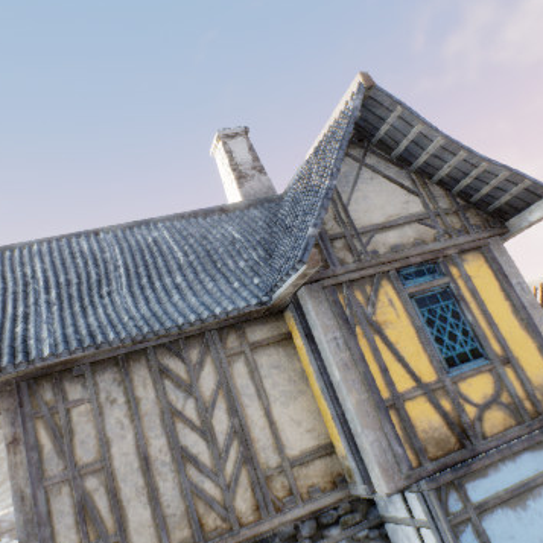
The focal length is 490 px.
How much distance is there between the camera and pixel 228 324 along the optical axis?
317 inches

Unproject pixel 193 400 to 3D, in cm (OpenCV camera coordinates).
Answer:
(-122, 194, 749)

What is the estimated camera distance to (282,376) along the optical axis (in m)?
8.08

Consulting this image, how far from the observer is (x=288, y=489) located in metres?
7.48

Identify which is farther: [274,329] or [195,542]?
[274,329]

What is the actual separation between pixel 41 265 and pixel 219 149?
5706 millimetres

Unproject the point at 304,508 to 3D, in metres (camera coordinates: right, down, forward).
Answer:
(0.41, 3.34, 7.40)

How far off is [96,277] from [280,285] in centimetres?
354

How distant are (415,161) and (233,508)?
6.49 meters

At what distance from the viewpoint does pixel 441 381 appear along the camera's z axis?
7.88 metres

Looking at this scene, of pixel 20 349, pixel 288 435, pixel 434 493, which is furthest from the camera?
pixel 288 435

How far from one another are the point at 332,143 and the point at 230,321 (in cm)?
345

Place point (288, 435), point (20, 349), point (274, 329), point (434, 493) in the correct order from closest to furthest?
point (20, 349) < point (434, 493) < point (288, 435) < point (274, 329)

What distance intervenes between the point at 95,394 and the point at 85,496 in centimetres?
130

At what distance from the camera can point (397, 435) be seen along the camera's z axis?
24.0 ft

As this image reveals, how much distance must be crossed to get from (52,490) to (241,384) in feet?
9.88

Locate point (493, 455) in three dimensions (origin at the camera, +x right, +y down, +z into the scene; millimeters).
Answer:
(3027, 2532, 7567)

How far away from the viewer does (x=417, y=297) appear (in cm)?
838

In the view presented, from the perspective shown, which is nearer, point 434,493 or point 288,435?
point 434,493

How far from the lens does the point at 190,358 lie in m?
7.70

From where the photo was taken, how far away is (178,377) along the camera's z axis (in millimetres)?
7500

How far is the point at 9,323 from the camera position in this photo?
7.18 metres
